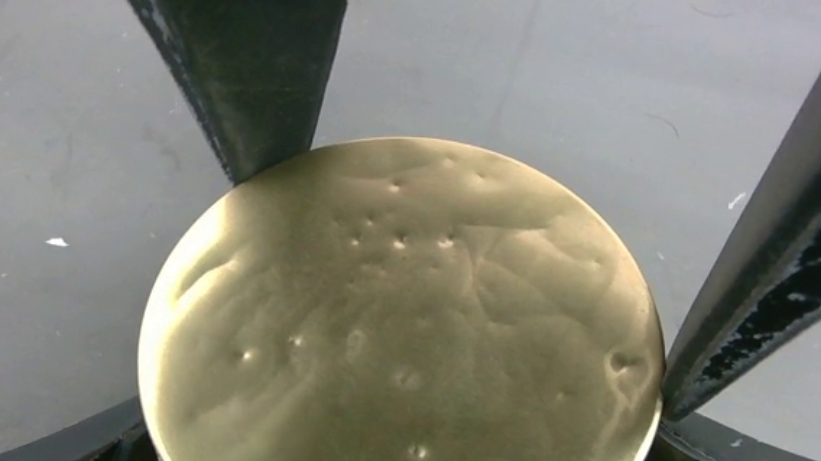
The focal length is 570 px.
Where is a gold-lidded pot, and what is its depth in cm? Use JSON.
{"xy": [402, 346], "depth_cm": 8.5}
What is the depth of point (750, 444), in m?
0.084
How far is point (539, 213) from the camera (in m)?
0.100
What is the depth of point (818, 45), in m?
0.254
